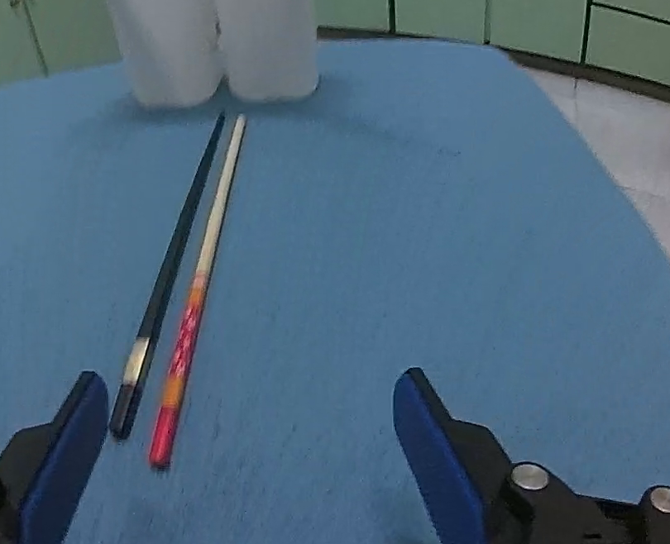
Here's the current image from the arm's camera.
From where the camera stands, is the point at (321,142) or the red patterned handle at (184,342) closer?
(1) the red patterned handle at (184,342)
(2) the point at (321,142)
1
The red patterned handle at (184,342) is how far from the point at (156,394)?
(1) 2.4 cm
(2) 1.1 cm
1
Compute the depth of the point at (585,326) in camera coordinates.
(1) 12.5 cm
(2) 19.4 cm
2
What's the z-distance of the point at (262,439) from the camera?
(1) 30.1 cm
(2) 16.5 cm
2
Estimate the camera's range to the point at (380,401).
(1) 17.5 cm
(2) 28.2 cm
1
Quick one: the point at (156,394) or the point at (35,46), which is farther out from the camera?
(1) the point at (156,394)
(2) the point at (35,46)
2
What's the distance from my viewpoint to the point at (581,277)?
(1) 5.7 cm
(2) 21.4 cm
(3) 8.8 cm
(4) 13.8 cm
2
